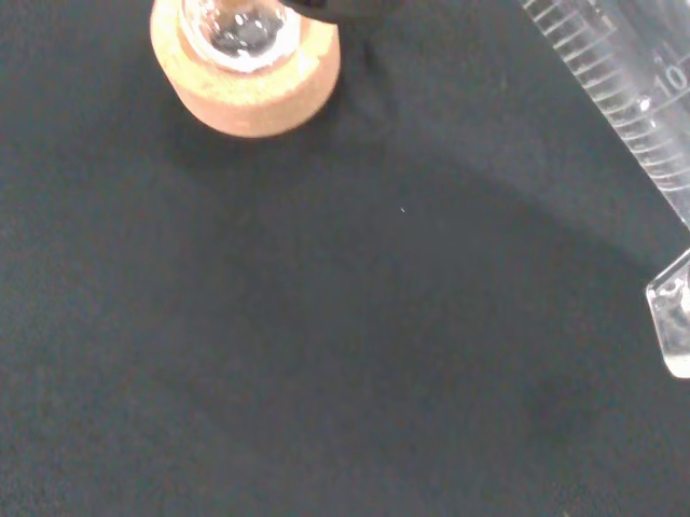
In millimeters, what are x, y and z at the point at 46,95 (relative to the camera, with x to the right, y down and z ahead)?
(-140, -77, 309)

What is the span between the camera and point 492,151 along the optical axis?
0.973 feet

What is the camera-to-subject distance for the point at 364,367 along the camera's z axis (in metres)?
0.27

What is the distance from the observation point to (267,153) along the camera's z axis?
0.982 feet

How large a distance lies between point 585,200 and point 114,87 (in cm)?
22.0

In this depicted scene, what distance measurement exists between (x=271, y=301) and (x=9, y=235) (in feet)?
0.39

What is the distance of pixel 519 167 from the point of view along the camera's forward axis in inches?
11.58

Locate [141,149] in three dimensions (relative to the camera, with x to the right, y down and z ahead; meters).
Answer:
(-0.094, -0.050, 0.301)

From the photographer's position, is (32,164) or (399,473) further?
(32,164)

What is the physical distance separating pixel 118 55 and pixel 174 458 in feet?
0.61

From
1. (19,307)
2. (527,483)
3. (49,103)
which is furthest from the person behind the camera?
(49,103)

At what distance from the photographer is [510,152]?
0.972ft

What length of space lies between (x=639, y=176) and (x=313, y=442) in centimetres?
18.2

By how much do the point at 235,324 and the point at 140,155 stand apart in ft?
0.30

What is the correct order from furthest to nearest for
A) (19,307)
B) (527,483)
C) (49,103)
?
1. (49,103)
2. (19,307)
3. (527,483)

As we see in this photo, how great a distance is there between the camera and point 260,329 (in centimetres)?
28.0

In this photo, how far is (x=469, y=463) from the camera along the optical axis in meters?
0.26

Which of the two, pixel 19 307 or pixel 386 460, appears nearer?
pixel 386 460

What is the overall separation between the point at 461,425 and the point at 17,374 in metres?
0.18

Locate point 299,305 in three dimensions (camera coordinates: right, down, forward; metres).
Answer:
(-0.021, 0.020, 0.282)

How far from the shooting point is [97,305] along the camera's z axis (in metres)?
0.28

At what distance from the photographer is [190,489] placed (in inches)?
10.40

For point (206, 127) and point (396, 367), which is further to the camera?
point (206, 127)
